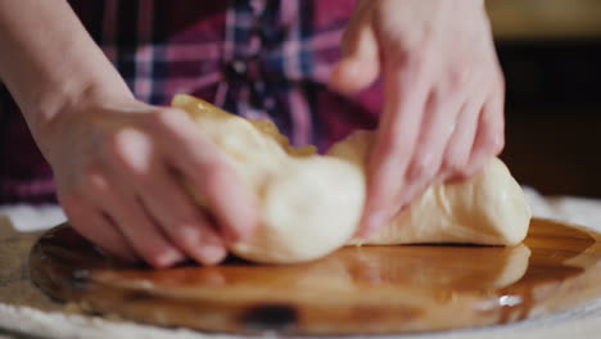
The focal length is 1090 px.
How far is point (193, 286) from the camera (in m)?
0.55
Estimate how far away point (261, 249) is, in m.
0.59
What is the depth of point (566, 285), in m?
0.59
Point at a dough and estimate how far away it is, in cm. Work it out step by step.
Location: (337, 195)
Endpoints: (172, 103), (527, 229)
Apparent size = √((527 − 172)² + (229 − 103)²) = 377 px
Real size ≈ 21.0 cm
Depth = focal length × real size ÷ apparent size = 1090 × 21.0 ÷ 377 = 60.7 cm
